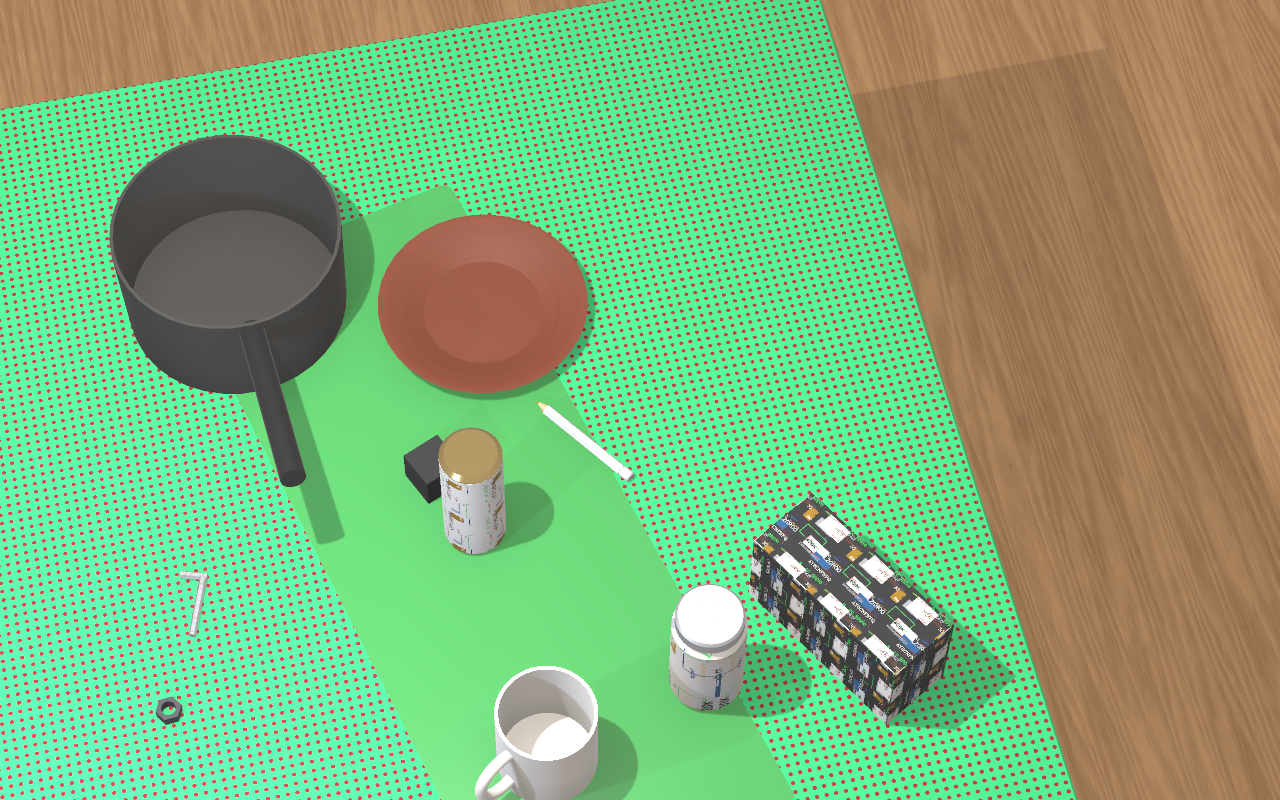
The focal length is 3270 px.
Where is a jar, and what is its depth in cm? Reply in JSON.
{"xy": [708, 647], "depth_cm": 262.3}
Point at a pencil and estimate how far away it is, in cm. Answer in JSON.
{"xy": [586, 442], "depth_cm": 284.4}
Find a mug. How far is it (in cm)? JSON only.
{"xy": [543, 737], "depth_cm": 270.9}
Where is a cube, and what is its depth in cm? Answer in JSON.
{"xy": [425, 468], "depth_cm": 279.9}
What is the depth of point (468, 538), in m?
2.769
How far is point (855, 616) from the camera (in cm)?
266.5
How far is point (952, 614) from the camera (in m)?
2.776
